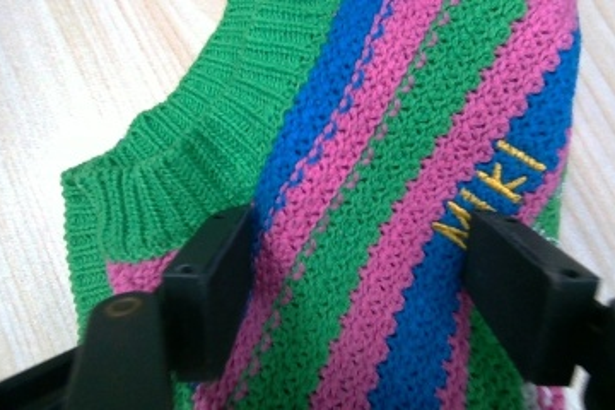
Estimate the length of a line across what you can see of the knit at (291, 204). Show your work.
Physical size: about 12.6 cm
Opposite edges: (67, 204), (559, 204)
Size in the image = 559 - 67 = 492 px
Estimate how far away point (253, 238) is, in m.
0.09
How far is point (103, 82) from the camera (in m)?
0.12
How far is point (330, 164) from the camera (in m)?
0.09
